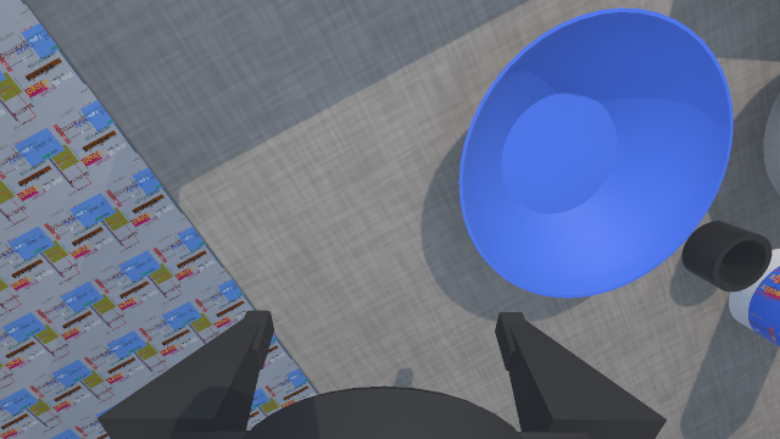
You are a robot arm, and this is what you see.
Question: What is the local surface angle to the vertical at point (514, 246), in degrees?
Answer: 45

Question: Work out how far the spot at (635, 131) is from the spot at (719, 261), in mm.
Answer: 104

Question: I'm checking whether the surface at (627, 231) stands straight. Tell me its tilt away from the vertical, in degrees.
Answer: 45

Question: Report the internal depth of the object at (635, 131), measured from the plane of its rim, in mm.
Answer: 38

